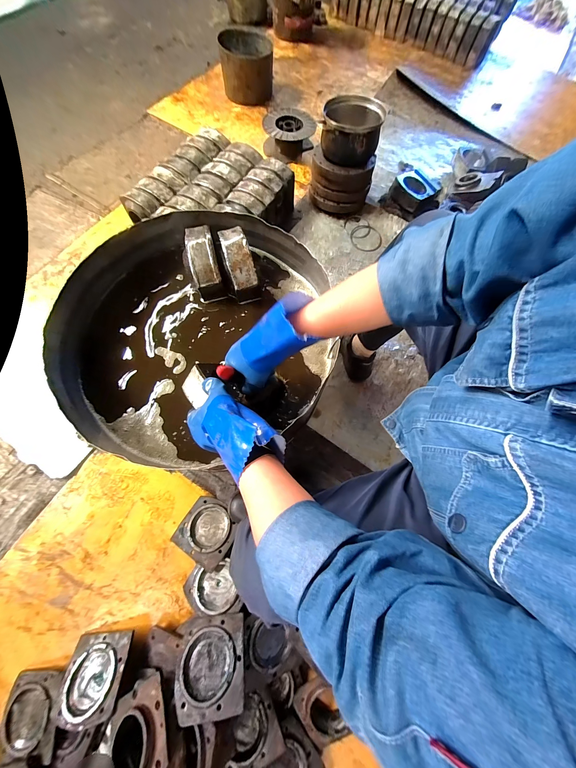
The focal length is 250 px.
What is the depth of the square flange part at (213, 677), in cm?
62.1
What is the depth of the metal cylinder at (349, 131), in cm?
94.8
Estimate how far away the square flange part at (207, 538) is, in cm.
75.5
